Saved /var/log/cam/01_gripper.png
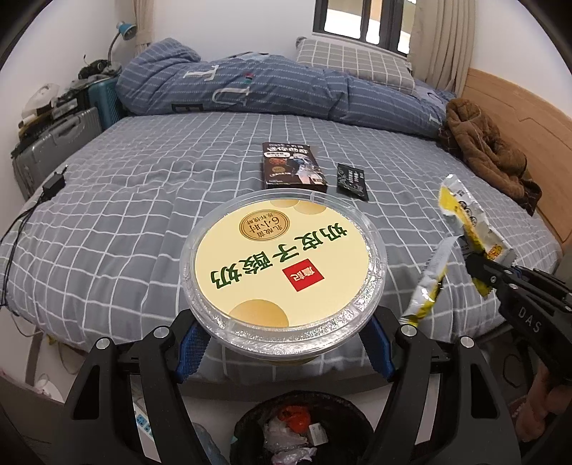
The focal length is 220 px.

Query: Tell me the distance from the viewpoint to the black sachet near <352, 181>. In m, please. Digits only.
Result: 0.410
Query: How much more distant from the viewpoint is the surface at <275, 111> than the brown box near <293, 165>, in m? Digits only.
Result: 0.450
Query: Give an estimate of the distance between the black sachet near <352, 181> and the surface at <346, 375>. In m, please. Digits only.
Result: 0.341
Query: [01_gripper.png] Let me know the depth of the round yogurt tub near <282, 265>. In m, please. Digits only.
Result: 0.082
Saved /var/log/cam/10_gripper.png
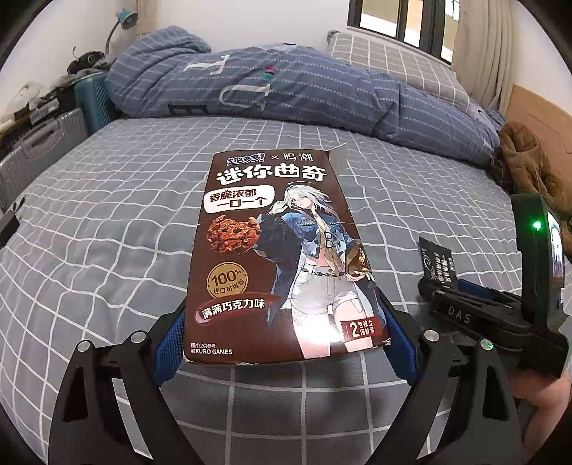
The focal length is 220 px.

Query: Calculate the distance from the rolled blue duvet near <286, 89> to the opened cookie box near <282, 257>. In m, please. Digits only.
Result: 0.594
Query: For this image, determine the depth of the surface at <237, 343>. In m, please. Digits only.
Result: 0.079
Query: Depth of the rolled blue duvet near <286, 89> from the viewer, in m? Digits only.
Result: 0.524
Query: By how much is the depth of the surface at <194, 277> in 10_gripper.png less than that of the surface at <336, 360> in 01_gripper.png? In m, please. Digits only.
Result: 0.100
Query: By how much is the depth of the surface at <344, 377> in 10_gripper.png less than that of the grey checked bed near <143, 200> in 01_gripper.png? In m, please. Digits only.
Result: 0.177
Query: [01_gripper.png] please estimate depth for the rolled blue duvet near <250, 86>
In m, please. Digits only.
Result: 0.711
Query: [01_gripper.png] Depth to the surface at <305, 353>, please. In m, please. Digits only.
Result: 0.062
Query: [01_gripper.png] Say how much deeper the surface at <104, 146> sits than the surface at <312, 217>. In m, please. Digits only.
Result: 0.415
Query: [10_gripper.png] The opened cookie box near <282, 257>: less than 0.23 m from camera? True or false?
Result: True
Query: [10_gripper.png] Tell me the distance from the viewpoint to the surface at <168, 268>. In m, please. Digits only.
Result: 0.184
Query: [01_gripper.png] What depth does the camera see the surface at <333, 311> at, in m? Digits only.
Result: 0.070
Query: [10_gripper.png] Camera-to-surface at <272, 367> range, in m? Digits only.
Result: 0.132
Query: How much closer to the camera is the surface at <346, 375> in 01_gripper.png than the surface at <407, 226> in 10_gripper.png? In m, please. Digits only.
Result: 0.067
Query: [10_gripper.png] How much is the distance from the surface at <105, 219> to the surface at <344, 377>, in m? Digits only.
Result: 0.315
